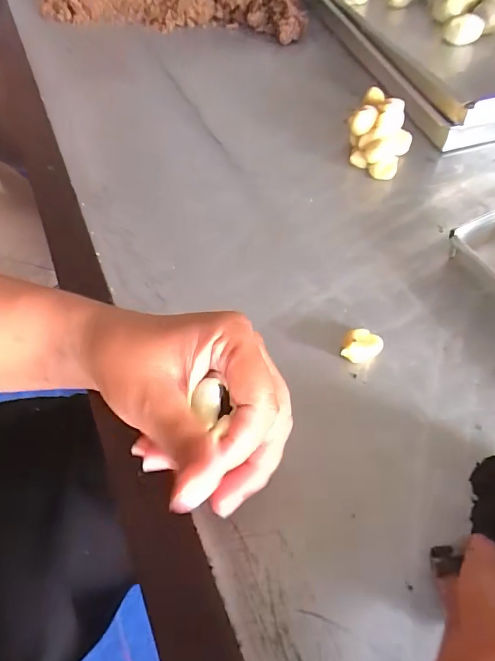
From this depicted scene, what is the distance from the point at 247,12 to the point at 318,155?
11.65 inches

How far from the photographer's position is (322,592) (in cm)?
22.3

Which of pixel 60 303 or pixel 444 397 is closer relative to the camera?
pixel 60 303

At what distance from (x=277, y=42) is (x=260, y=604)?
24.93 inches

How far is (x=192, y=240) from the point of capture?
370mm

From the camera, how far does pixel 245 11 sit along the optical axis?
0.583 m

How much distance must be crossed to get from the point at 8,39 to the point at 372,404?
2.153 feet

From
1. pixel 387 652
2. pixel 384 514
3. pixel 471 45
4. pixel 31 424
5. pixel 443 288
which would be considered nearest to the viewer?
pixel 387 652

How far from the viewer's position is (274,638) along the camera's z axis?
0.699ft

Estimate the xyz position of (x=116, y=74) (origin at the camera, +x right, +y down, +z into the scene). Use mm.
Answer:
(-175, -343, 576)

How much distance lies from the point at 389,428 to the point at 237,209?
9.07 inches

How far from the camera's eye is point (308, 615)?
21.8 centimetres

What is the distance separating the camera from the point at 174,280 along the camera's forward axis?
347 mm

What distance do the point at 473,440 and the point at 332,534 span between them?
110 millimetres

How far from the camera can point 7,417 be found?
0.413 meters

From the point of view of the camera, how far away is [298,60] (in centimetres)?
56.0

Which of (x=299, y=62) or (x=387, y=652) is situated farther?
(x=299, y=62)

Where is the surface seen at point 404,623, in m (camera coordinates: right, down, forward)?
(0.079, 0.147, 0.215)

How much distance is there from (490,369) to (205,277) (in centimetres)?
22.0

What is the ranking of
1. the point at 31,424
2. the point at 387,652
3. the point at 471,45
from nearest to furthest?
1. the point at 387,652
2. the point at 31,424
3. the point at 471,45

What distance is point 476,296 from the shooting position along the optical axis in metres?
0.337

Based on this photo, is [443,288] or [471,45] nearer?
[443,288]

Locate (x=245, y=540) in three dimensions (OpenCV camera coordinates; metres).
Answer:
(-0.001, 0.116, 0.237)
